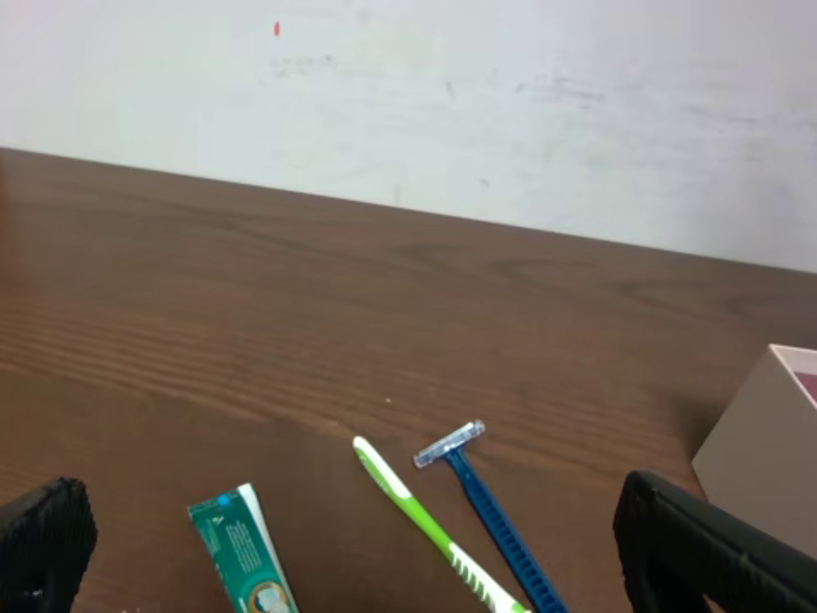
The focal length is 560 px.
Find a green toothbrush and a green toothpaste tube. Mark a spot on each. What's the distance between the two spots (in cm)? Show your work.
Green toothbrush: pixel (485, 588), depth: about 24.5 cm
Green toothpaste tube: pixel (228, 520), depth: about 26.4 cm
Gap across the image: about 12.0 cm
Depth gap = 26.4 - 24.5 = 1.9 cm
Distance = sqrt(gap across the image^2 + depth gap^2) = sqrt(12.0^2 + 1.9^2) = 12.1 cm
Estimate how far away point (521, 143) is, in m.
0.551
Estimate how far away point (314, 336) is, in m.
0.407
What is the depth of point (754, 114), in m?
0.498
